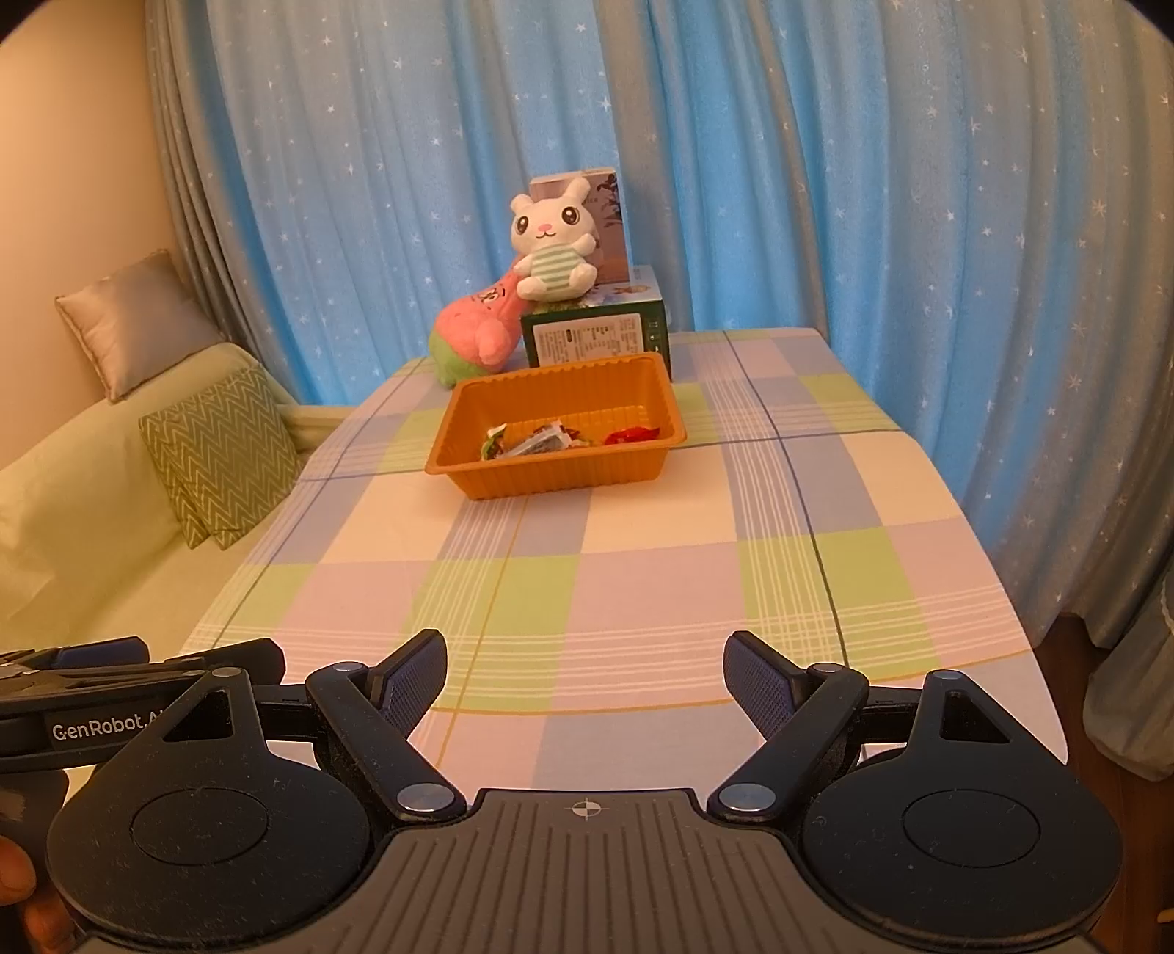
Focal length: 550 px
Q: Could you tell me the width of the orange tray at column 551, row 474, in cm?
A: 27.1cm
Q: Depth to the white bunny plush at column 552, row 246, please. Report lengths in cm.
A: 71.4cm
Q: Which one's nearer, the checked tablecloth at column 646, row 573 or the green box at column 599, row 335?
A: the checked tablecloth
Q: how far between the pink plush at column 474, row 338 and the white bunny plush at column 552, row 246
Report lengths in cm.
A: 19.1cm
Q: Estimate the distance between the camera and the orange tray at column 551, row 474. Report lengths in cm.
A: 57.4cm
